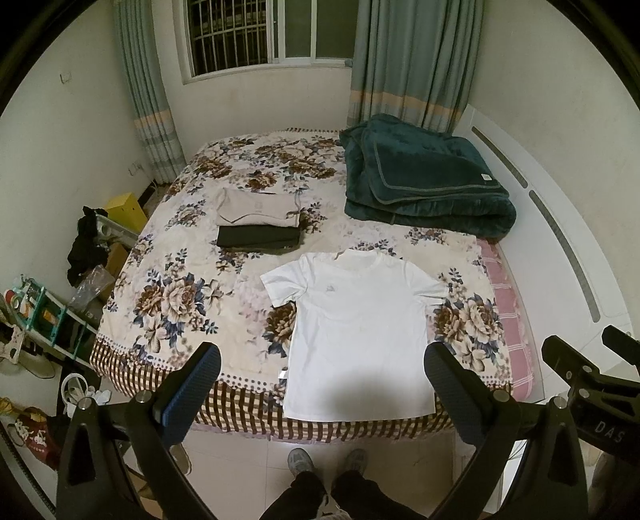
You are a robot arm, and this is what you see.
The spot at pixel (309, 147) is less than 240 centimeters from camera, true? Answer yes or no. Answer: Yes.
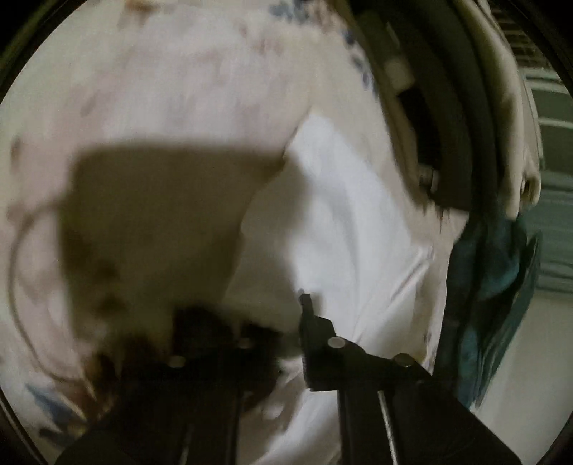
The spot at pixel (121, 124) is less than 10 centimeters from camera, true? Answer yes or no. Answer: Yes.
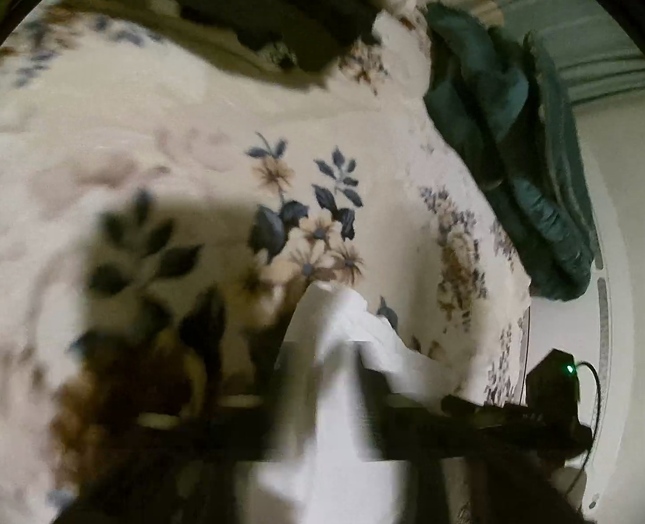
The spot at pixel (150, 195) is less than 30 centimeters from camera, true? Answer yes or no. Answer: Yes.
